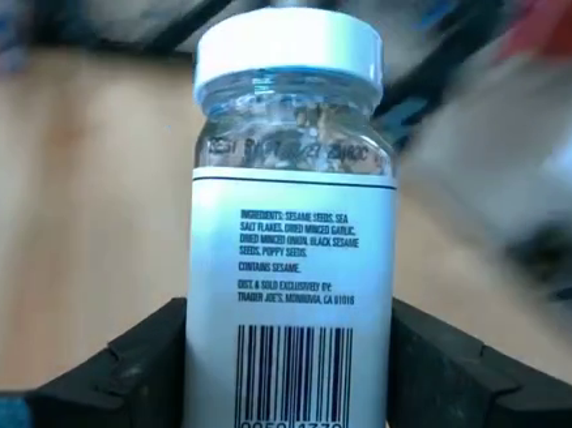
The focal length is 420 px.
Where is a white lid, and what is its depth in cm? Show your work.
Location: (273, 38)
Edge pixels: (198, 53), (382, 48)
Apparent size = sqrt((382 - 198)^2 + (53 - 48)^2) = 184 px
Physical size: about 3.7 cm
Depth = focal length * physical size / apparent size = 420 * 3.7 / 184 = 8.4 cm
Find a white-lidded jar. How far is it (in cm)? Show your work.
Location: (293, 221)
Edge pixels: (191, 236), (393, 244)
Apparent size = sqrt((393 - 191)^2 + (244 - 236)^2) = 202 px
Physical size: about 3.9 cm
Depth = focal length * physical size / apparent size = 420 * 3.9 / 202 = 8.1 cm
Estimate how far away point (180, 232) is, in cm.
27.0
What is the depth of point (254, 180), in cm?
7.7
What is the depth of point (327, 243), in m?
0.077
